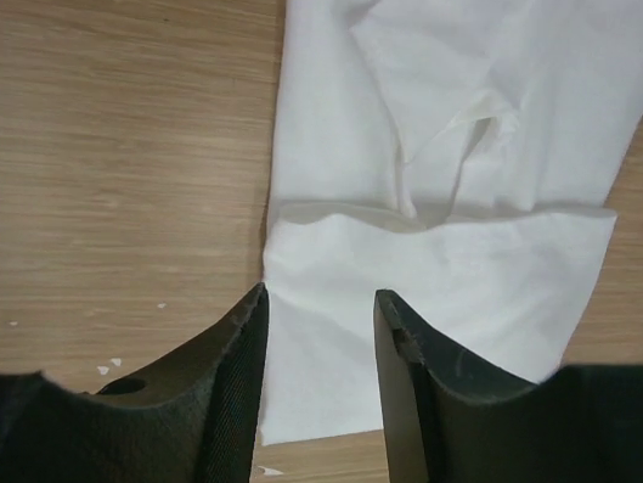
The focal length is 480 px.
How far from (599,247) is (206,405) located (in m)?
0.325

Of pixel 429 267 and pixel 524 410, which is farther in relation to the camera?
pixel 429 267

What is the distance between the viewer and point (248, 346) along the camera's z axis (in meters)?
0.106

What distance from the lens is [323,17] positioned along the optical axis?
21.9cm

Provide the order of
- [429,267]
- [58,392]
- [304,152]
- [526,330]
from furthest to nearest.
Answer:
[526,330], [429,267], [304,152], [58,392]

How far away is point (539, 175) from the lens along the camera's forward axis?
29.6cm

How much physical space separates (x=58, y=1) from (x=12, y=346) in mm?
196

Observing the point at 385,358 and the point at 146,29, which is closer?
the point at 385,358

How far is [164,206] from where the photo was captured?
0.867ft

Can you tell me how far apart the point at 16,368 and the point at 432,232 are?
26.4 cm

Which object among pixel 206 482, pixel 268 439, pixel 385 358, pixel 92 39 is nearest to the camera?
pixel 206 482

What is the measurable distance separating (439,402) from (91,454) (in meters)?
0.044

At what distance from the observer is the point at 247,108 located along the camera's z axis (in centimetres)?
24.8

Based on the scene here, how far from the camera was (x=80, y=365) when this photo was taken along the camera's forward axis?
0.304 metres

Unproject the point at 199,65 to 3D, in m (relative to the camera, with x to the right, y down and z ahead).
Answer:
(-0.059, -0.086, 0.232)

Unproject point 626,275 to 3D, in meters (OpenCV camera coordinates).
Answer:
(0.249, 0.028, 0.379)

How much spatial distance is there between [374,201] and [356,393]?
14.7cm

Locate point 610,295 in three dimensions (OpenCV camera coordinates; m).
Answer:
(0.240, 0.044, 0.386)

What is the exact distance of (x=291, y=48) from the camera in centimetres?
22.9

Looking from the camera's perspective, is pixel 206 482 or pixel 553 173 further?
pixel 553 173

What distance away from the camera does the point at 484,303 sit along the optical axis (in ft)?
1.031

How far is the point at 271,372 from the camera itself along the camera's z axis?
32.8 centimetres

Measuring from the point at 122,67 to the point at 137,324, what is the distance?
0.501 feet
